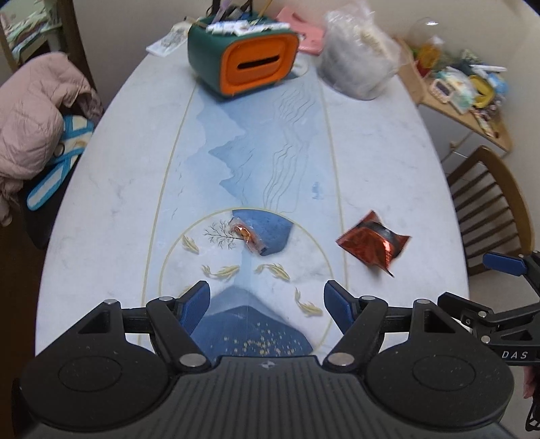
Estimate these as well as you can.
(1) Measure the point at (107,216) to the point at (380,243), straight line. I need it in cm. Tell me briefly.
Solution: Close to 41.8 cm.
(2) How far does the point at (172,103) sit from the point at (220,286)? I need it in cm. Tell me briefly.
Solution: That's roughly 37.5 cm.
(3) What's the distance to the point at (220,286) from the camera position? I need it in cm. Tell me briefly.
Solution: The point at (220,286) sits about 33.4 cm away.
(4) Is the point at (406,85) less than 100 cm from the camera?
Solution: Yes
